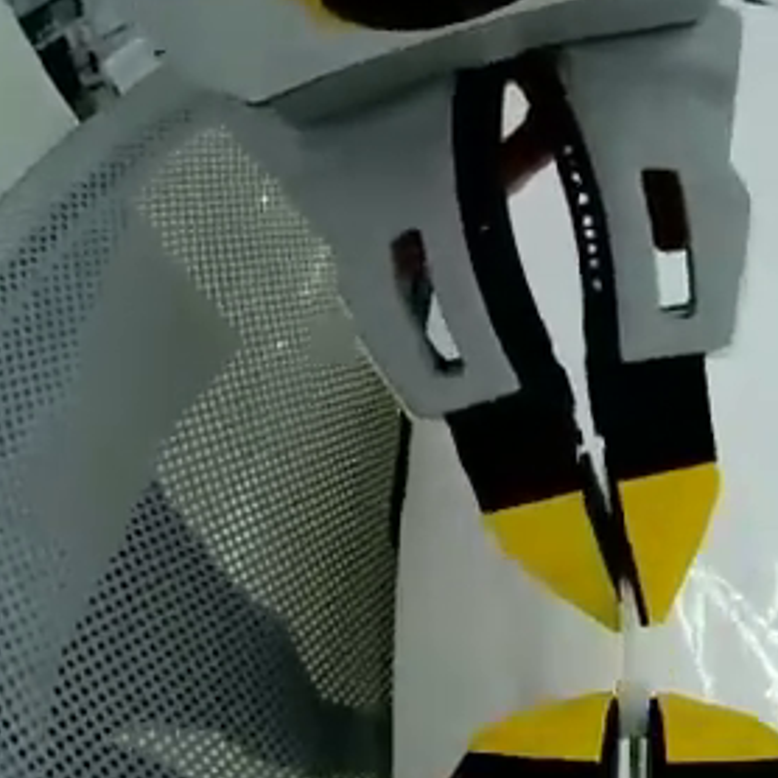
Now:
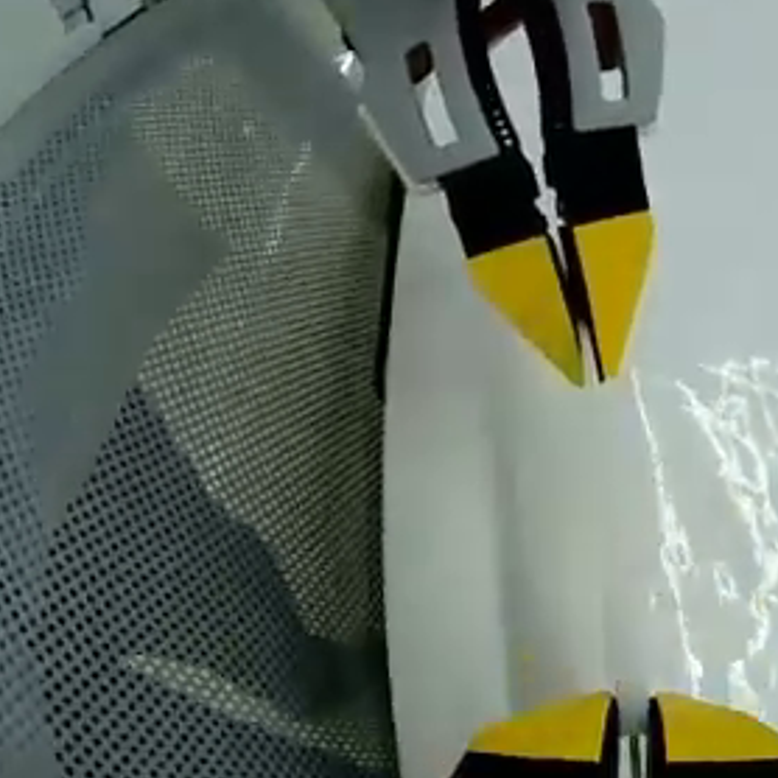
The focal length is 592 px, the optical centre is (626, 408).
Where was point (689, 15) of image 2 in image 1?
[745, 91]
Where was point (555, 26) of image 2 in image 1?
[596, 203]
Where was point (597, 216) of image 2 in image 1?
[648, 471]
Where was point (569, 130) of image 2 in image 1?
[615, 360]
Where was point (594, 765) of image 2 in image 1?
on the gripper
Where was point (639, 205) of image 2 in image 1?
[703, 456]
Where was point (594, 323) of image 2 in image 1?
[639, 579]
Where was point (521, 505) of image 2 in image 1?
hidden
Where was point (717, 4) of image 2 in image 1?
[774, 77]
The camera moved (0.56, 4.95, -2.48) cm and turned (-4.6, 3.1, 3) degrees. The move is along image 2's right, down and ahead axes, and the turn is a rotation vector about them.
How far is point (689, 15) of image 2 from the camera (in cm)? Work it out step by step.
Same point in image 1: (745, 91)
Lens distortion: too large to triangulate
Estimated depth: about 46.6 cm
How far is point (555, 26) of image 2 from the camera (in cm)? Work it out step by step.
Same point in image 1: (596, 203)
Lens distortion: too large to triangulate
Estimated depth: about 12.1 cm
